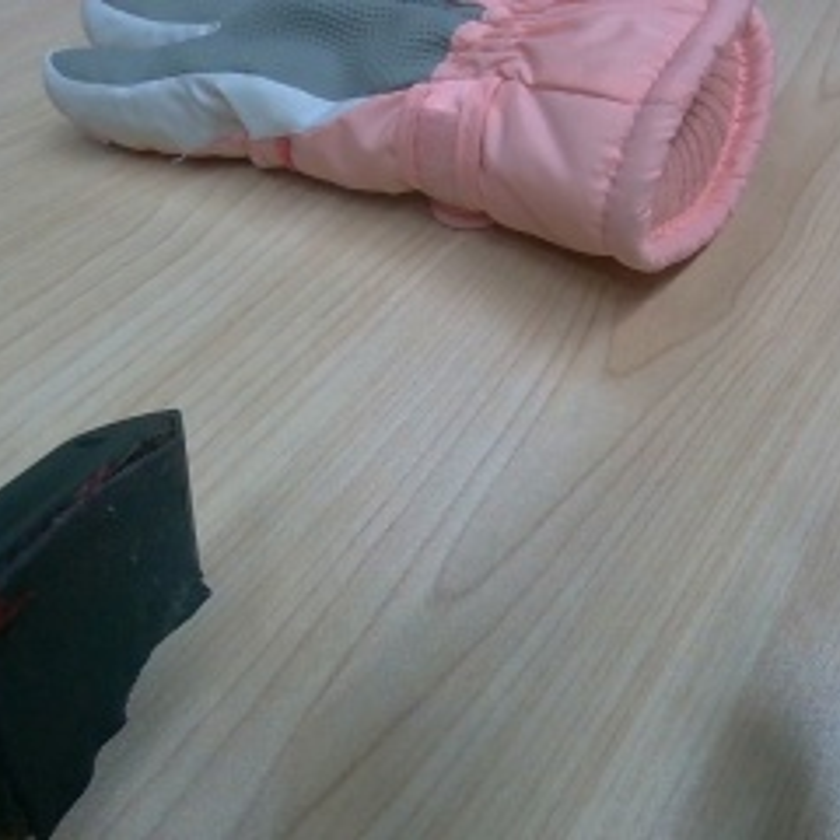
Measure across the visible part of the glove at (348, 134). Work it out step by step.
Physical size ≈ 18.3 cm
Endpoints: (89, 134), (761, 134)
Apparent size = 761 - 89 = 672 px
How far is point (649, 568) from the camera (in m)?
0.128
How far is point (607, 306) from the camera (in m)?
0.170
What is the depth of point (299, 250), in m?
0.188
